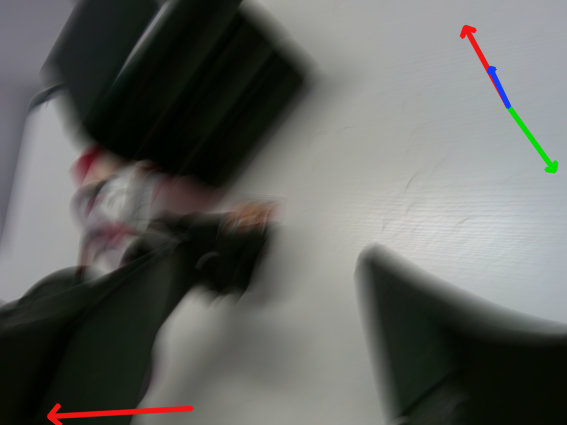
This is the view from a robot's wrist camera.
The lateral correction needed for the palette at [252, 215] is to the left.
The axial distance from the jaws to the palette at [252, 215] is 7.4 inches.
